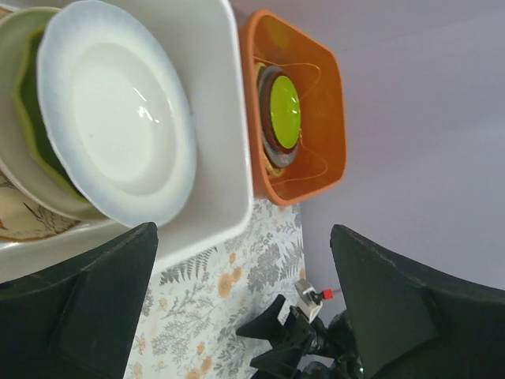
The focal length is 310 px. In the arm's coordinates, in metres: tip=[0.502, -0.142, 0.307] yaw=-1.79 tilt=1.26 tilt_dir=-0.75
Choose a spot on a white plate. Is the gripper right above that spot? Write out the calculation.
White plate: pixel (114, 106)
Where the gripper would land: (27, 223)
Gap right in the picture ~ 0.054 m
Gap up in the picture ~ 0.116 m
Picture right, in the arm's axes = (cos(yaw), sin(yaw)) = (cos(-1.79), sin(-1.79)) = (-0.217, -0.976)
Picture up, in the arm's axes = (-sin(yaw), cos(yaw)) = (0.976, -0.217)
Move = gap right * picture right + gap up * picture up = 0.054 * (-0.217, -0.976) + 0.116 * (0.976, -0.217) = (0.101, -0.078) m
New position = tip + move = (0.502, -0.142) + (0.101, -0.078) = (0.603, -0.220) m
Length of the move = sqrt(0.101**2 + (-0.078)**2) = 0.128 m
Lined up (within 0.02 m)? 0.128 >= 0.02, so no
